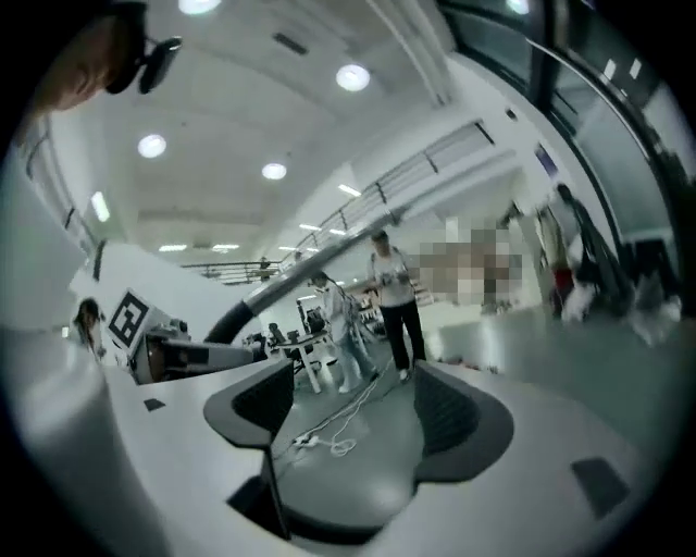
Input: Range to the spot at pixel (429,138) (m)?
Output: 2.76 meters
Input: How much distance separates the camera from the spot at pixel (445,181) (m)?
Output: 2.52 meters
Input: Give the depth of the spot at pixel (486,175) relative to the camera. [m]
Output: 2.09 meters
